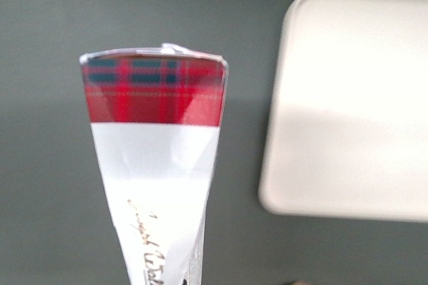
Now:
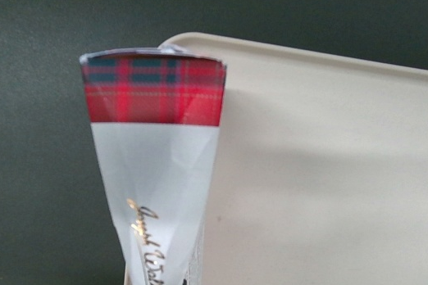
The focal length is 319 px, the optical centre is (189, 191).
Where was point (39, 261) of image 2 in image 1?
hidden
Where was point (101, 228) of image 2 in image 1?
[250, 121]
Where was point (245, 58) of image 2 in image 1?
[347, 2]
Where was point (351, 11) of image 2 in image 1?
out of view
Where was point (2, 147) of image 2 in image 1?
hidden
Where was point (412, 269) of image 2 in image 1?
out of view
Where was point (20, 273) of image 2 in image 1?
hidden
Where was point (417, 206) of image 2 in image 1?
out of view
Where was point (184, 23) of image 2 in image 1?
out of view
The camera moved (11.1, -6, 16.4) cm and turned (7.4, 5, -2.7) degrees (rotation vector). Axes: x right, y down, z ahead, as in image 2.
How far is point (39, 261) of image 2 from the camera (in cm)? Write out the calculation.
Match in image 1: hidden, so can't triangulate
Depth by eye ≈ 24.9 cm
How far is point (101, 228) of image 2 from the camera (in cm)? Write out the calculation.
Match in image 1: (250, 121)
Lens distortion: small
With the camera's turn undone = (250, 121) rotated by (-7.4, -5, 2.7) degrees = (223, 166)
Shift in x = 223 - 101 = 122 px
Pixels from centre = 223 - 189 = 34 px
Depth = (focal length * move right - pixels from centre * move ahead) / shift = (319 * 11.1 - 34 * 16.4) / 122 = (3540.9 - 557.6) / 122 = 2983.3 / 122 = 24.5 cm
